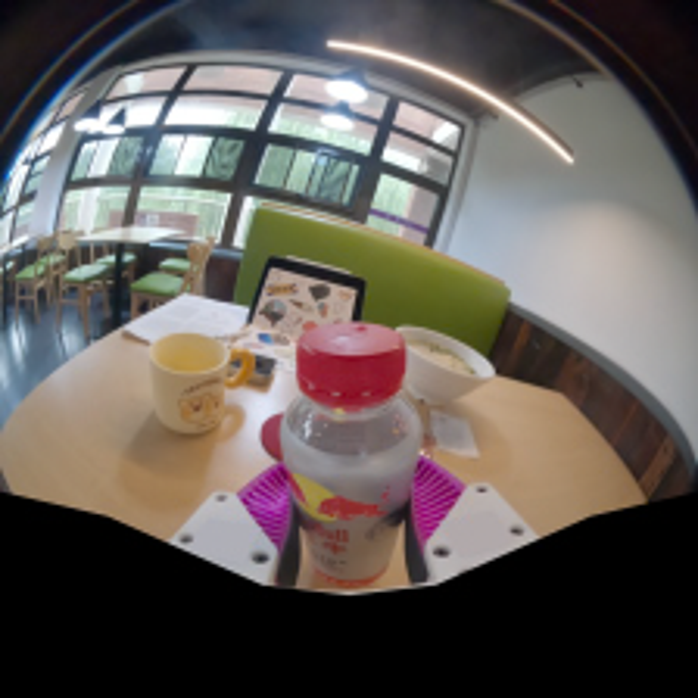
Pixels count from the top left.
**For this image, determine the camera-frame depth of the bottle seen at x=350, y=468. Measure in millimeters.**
About 80mm

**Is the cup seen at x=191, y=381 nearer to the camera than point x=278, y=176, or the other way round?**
The cup seen at x=191, y=381

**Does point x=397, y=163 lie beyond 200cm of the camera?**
Yes

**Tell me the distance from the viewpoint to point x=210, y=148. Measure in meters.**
About 2.005m

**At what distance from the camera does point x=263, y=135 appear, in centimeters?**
About 208.4cm

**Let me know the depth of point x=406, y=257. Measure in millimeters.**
About 1118mm

